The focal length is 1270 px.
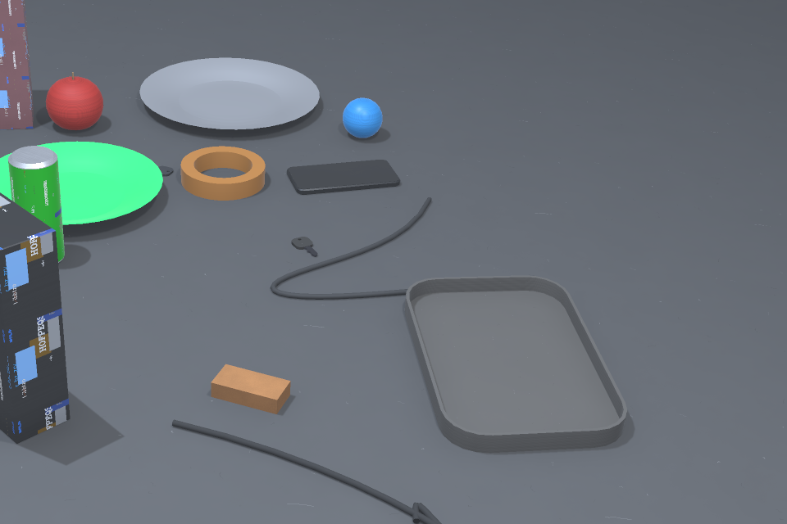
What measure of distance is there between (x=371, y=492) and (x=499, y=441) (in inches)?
5.59

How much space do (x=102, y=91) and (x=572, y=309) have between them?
2.765ft

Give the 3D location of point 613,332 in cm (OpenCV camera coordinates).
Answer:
(24.6, 7.9, 142.5)

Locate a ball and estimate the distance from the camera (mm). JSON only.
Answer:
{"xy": [362, 118], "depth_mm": 1778}

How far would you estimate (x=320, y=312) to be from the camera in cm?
141.9

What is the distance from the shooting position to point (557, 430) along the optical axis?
4.039ft

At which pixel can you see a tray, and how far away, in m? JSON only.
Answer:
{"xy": [511, 365], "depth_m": 1.352}

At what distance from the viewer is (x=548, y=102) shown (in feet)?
6.469

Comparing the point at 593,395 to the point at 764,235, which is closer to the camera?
the point at 593,395

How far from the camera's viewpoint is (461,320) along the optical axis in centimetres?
142.0

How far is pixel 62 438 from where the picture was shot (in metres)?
1.202

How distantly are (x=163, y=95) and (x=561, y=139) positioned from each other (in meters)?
0.587

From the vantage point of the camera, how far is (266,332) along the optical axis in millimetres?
1377

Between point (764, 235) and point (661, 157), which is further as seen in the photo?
point (661, 157)

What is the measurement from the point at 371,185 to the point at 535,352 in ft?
1.332

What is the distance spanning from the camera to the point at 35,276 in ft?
3.689

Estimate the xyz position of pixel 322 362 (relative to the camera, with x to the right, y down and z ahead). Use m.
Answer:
(-0.075, 0.106, 1.338)

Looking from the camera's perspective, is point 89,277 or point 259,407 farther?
point 89,277

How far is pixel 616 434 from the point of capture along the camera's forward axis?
1.252m
